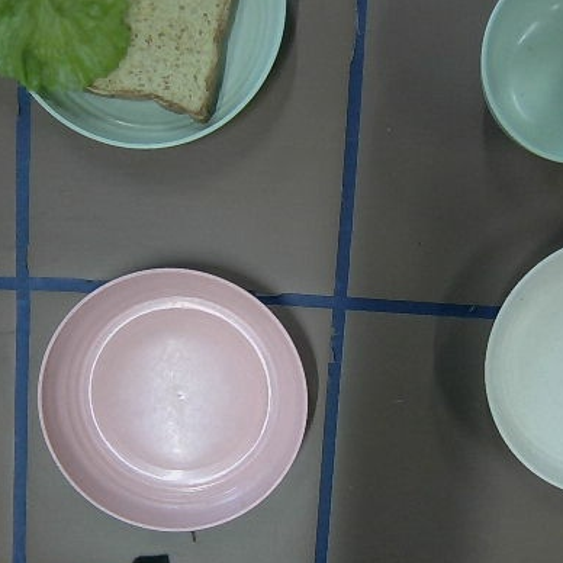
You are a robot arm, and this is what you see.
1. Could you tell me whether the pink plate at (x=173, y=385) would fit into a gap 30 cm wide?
yes
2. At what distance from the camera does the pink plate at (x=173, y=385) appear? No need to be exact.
21 in
